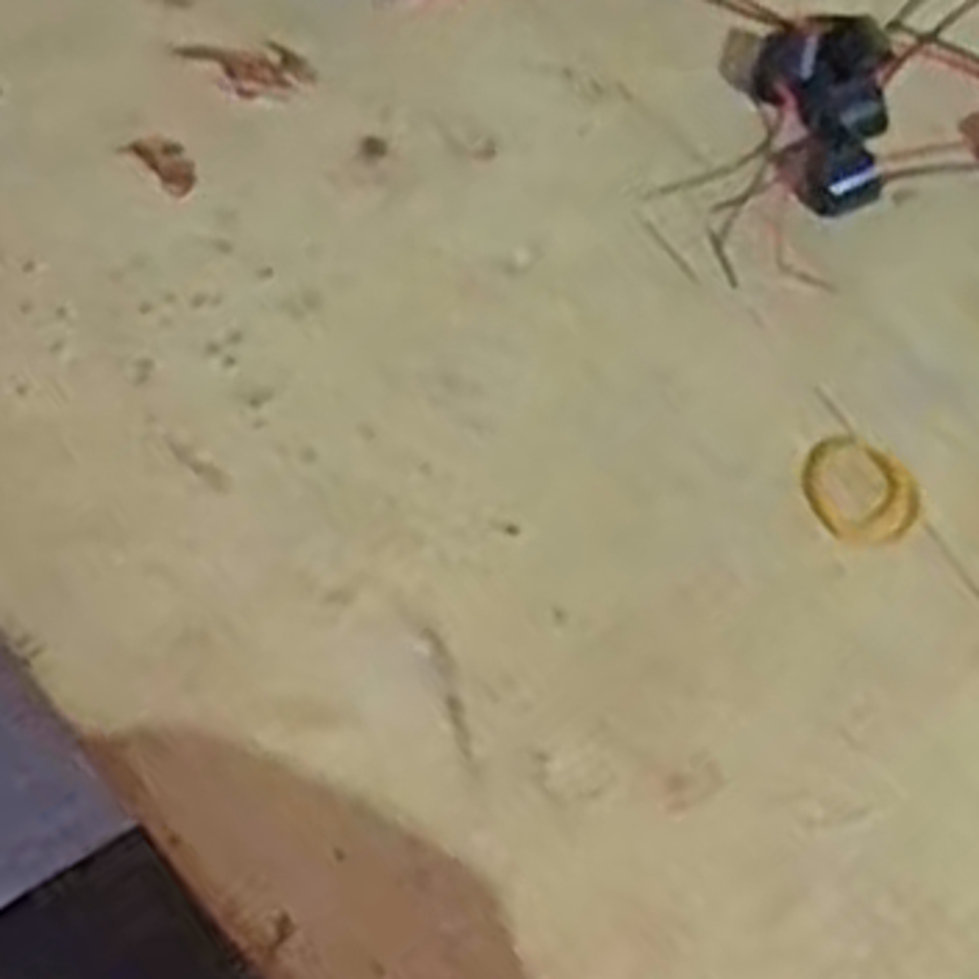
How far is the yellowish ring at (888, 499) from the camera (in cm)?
33.8
